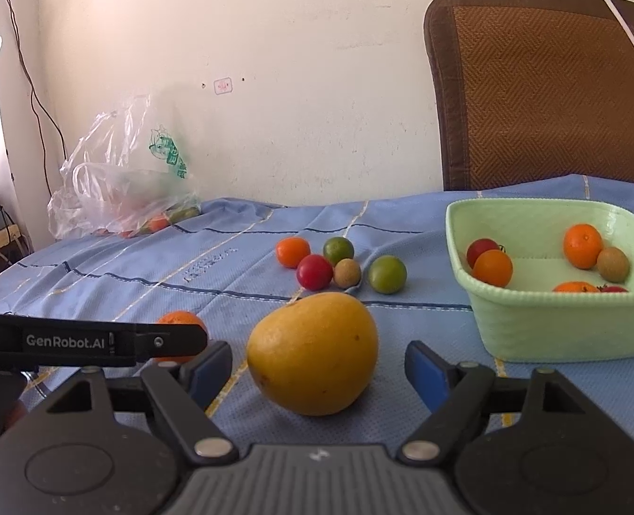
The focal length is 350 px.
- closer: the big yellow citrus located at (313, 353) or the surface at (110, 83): big yellow citrus located at (313, 353)
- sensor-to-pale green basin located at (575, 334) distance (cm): 13.8
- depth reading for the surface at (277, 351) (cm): 12.6
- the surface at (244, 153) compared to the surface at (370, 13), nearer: surface at (370, 13)
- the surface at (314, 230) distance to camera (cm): 42.6
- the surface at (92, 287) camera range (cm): 34.4
